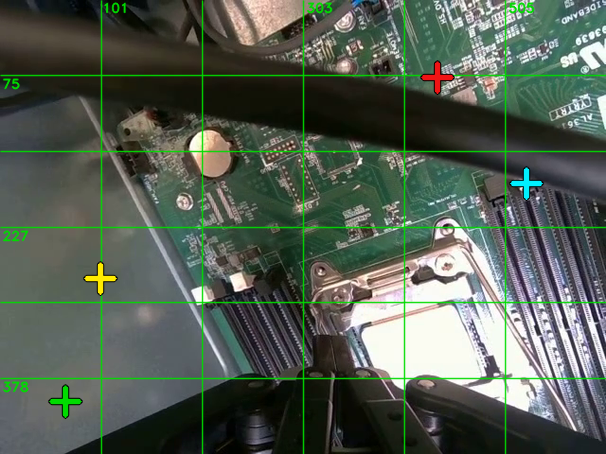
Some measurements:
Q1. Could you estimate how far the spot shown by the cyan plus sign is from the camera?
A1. ~12.2 cm

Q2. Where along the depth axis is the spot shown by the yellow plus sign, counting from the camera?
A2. ~13.9 cm

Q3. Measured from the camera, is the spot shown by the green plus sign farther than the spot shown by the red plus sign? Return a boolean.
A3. False

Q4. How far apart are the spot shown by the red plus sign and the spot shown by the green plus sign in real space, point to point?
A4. ~16.4 cm

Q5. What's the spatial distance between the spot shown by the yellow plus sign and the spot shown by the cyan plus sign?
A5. ~15.5 cm

